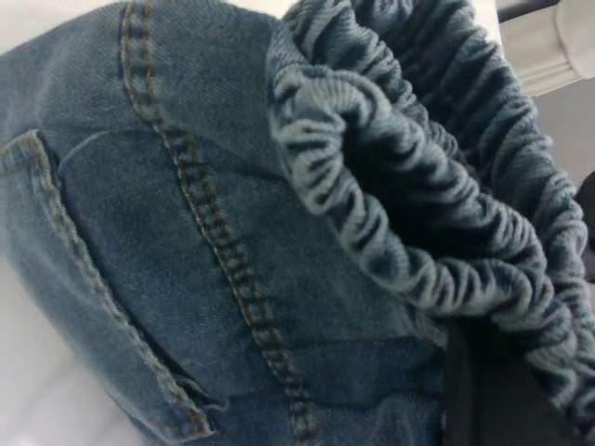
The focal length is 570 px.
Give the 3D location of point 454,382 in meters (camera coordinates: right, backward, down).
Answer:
(0.031, -0.117, 0.031)

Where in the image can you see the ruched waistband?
(418, 186)

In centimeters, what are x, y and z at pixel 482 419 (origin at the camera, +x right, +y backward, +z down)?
(2.7, -8.7, 2.9)

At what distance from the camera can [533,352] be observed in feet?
0.37

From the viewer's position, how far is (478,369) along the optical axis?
0.10m

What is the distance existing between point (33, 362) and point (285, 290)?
0.24m

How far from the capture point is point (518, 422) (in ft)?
0.28

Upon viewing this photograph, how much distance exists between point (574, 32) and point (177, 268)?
4.404ft

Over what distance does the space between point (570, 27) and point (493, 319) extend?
1.34m

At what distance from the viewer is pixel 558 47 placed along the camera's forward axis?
127.7 centimetres

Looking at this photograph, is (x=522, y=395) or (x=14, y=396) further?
(x=14, y=396)

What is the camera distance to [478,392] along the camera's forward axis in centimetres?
9.5

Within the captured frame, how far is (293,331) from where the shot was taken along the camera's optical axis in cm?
14.6

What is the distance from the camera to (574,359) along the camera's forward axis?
4.21 inches

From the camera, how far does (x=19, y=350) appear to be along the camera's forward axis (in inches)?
12.55

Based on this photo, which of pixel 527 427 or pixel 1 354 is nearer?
pixel 527 427

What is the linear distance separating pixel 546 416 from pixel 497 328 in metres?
0.03
